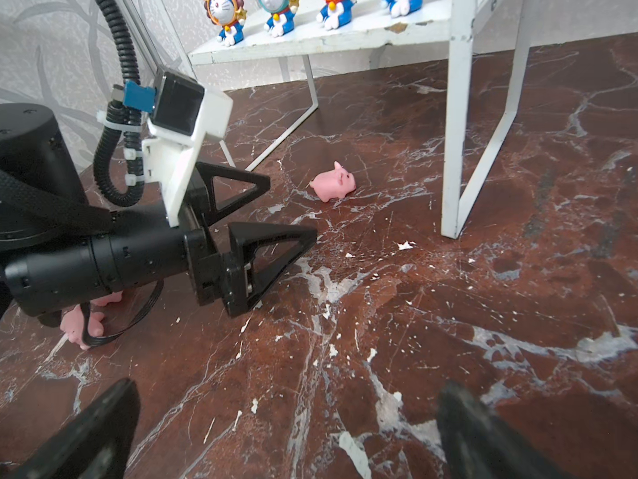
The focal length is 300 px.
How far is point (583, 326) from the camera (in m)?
0.191
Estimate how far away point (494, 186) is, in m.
0.288
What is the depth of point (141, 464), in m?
0.215
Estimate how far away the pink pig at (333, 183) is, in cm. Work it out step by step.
Actual size ≈ 4.1 cm
Edge pixels: (317, 195), (348, 173)
Size in the image = √((348 - 317)² + (195 - 173)²) = 38 px
Depth = focal length · actual size / size in the image = 300 · 4.1 / 38 = 32.4 cm
